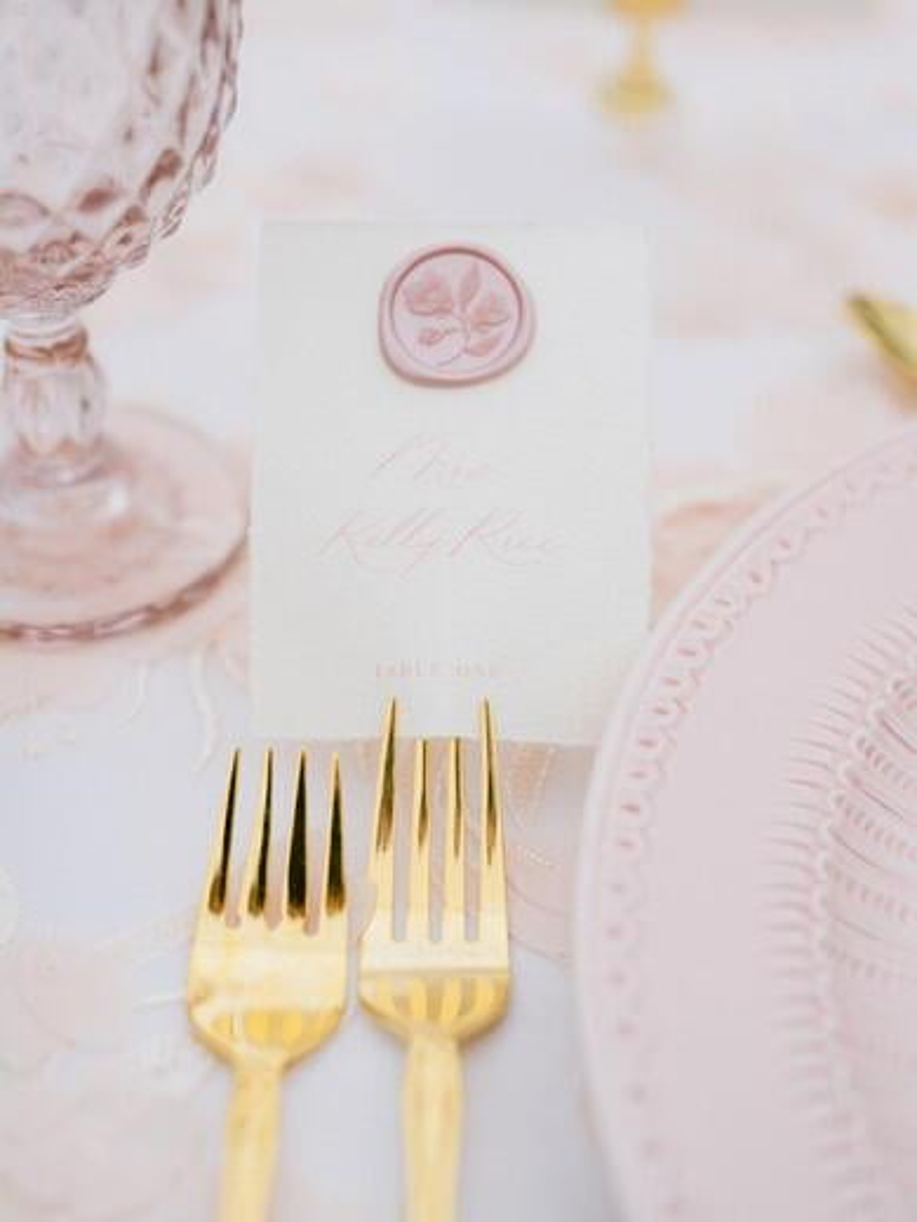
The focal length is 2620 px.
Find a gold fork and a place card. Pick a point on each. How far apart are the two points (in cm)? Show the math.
Gold fork: at (436, 962), depth ≈ 40.6 cm
Place card: at (450, 478), depth ≈ 44.5 cm
Gap across the image ≈ 7.7 cm
Depth gap = 44.5 - 40.6 = 3.9 cm
Distance = √(gap across the image² + depth gap²) = √(7.7² + 3.9²) = 8.6 cm
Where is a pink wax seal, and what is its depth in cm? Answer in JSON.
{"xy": [454, 316], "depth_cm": 44.7}
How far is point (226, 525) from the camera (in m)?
0.502
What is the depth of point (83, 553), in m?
0.493
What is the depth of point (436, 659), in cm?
44.4
